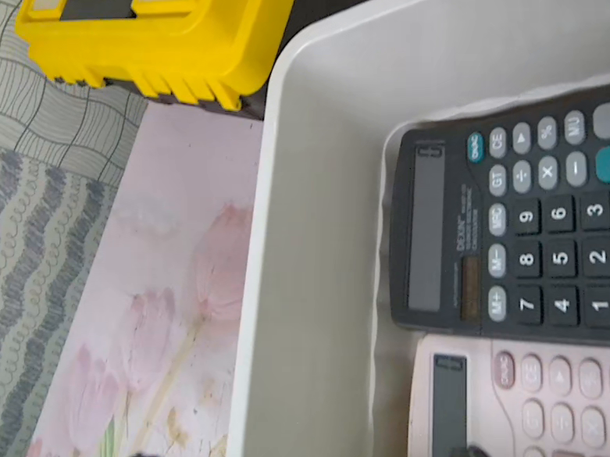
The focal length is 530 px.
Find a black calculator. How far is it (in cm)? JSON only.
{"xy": [533, 198], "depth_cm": 28.1}
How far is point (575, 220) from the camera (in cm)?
26.4
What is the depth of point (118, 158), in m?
0.721
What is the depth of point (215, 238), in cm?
52.4
